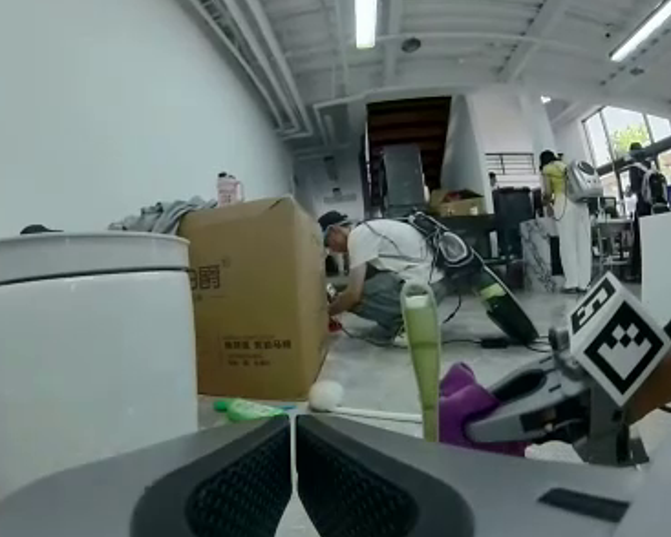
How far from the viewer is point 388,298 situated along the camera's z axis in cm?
133.1

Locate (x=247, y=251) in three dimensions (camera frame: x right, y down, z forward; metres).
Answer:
(-0.272, -0.056, 0.829)

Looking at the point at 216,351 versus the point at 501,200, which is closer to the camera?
the point at 216,351

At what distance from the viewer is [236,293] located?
83.1cm

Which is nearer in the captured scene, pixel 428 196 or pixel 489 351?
pixel 489 351

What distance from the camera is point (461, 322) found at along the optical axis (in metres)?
1.761

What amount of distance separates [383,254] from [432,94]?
330.3 centimetres

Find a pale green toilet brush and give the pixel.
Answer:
(423, 360)

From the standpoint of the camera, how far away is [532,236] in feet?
9.621

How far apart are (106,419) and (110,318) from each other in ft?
0.380

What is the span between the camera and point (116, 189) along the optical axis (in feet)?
3.180

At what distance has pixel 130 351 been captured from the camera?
24.0 centimetres

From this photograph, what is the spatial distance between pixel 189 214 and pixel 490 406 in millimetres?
942

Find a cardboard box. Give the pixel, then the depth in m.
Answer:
(251, 298), 0.829 m

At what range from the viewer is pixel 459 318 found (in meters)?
1.893

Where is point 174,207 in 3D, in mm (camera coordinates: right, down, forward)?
(-559, -224, 860)

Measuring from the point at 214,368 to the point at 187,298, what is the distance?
24.07 inches

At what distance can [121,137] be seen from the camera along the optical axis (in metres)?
1.000
